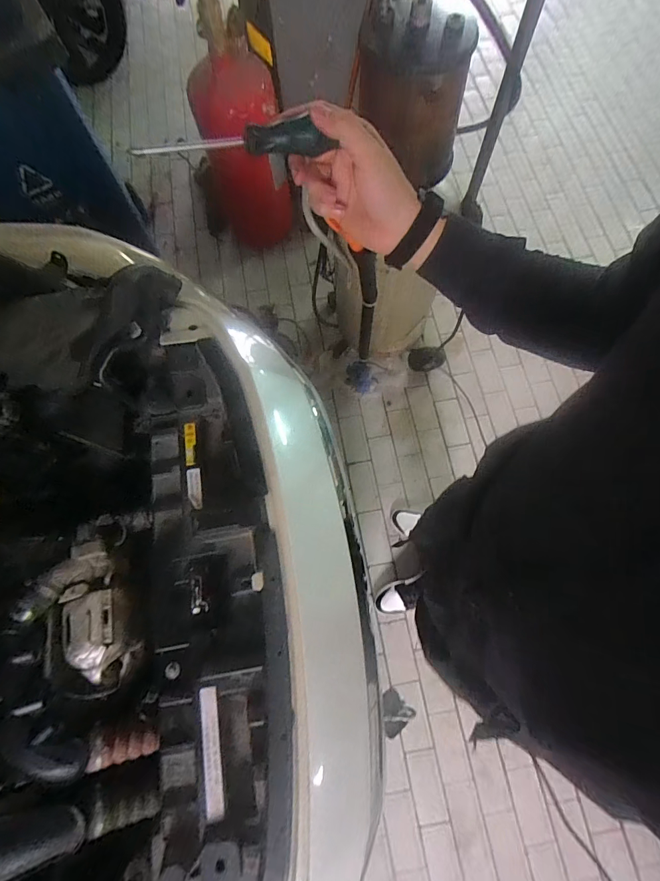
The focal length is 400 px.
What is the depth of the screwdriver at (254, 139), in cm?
34.4
